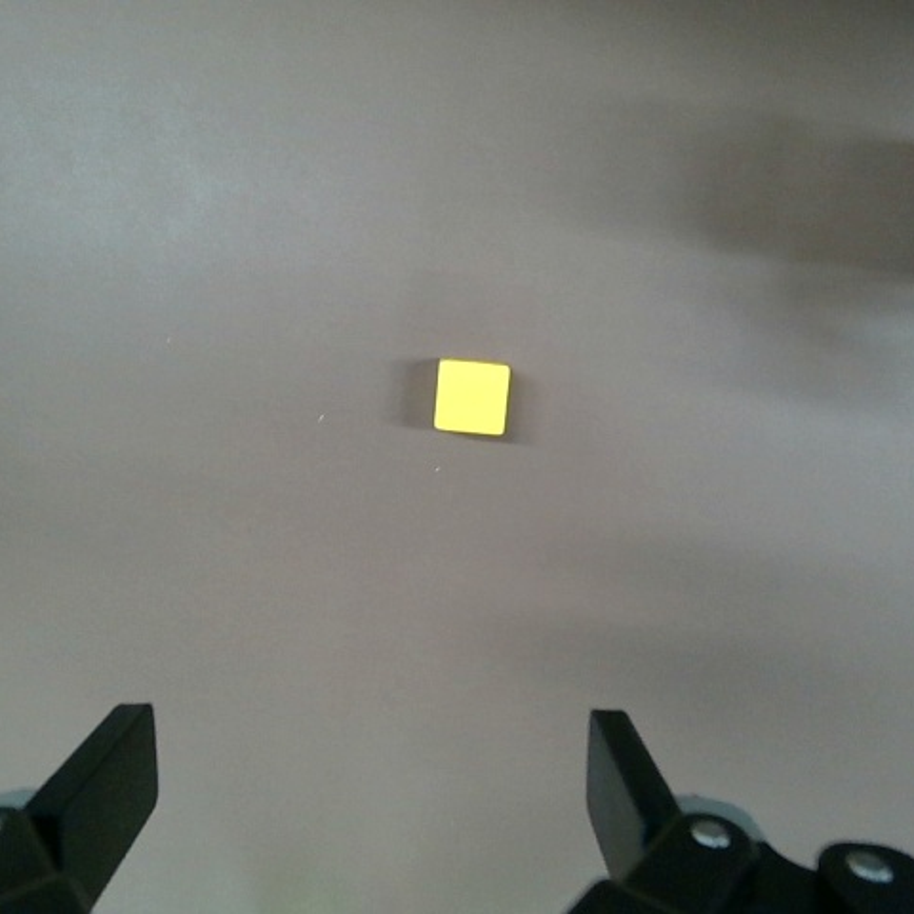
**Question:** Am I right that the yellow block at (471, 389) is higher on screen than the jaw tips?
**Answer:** Yes.

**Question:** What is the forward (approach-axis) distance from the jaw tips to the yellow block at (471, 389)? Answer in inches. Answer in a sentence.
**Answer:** In the pointing direction, the distance still to close between the jaws and the yellow block at (471, 389) is 14.5 in.

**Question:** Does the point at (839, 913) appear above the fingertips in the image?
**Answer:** No.

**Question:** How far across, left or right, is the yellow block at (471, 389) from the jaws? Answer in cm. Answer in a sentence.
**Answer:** To line the gripper up with the yellow block at (471, 389), it needs to move 4.5 cm to the right.

